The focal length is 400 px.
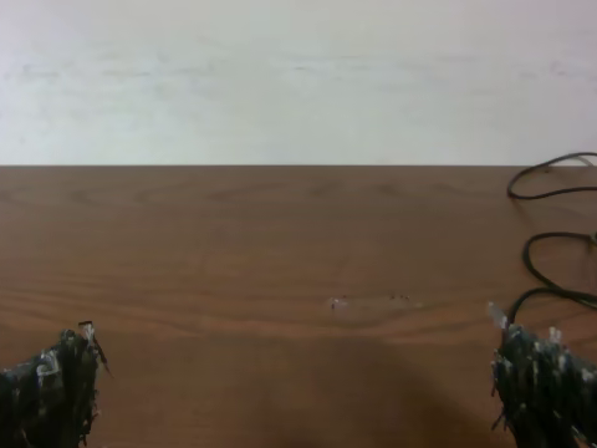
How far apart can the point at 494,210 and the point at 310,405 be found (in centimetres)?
34.8

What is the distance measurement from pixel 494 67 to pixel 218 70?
37.4cm

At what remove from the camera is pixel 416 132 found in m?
0.590

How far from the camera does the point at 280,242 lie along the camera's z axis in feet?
1.450

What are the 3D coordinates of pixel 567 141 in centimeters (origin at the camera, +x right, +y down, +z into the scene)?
(38.7, -11.9, 58.8)

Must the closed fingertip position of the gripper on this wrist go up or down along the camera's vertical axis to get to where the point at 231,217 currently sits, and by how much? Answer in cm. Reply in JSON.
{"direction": "up", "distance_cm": 4.3}

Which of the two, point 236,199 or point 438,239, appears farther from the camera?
point 236,199

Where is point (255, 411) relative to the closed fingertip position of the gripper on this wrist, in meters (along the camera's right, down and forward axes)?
(-0.026, 0.091, 0.174)

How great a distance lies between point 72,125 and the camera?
0.603m

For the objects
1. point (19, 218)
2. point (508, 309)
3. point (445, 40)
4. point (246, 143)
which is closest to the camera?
point (508, 309)

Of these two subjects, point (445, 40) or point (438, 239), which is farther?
point (445, 40)

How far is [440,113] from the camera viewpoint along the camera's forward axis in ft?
1.889

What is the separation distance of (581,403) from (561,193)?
0.552 metres

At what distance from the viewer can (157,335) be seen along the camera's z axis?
1.070 feet

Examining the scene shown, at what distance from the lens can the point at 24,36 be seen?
21.35 inches

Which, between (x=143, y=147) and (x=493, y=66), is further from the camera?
(x=143, y=147)

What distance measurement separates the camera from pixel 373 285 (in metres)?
0.379

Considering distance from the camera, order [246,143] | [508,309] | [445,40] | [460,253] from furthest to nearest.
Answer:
[246,143]
[445,40]
[460,253]
[508,309]

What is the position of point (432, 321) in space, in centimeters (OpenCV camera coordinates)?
(11.0, 8.1, 33.8)

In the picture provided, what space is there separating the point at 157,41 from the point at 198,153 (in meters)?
0.165

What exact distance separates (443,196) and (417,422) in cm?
33.5

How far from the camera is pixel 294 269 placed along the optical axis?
0.400 metres

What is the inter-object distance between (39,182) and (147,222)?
0.234 m

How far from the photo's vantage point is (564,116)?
571 millimetres

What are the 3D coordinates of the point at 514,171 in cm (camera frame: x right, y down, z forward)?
(31.4, -7.7, 59.5)

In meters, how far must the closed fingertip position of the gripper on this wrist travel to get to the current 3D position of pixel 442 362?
0.245

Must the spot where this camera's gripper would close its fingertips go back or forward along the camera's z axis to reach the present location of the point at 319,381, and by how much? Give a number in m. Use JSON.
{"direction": "forward", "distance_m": 0.194}
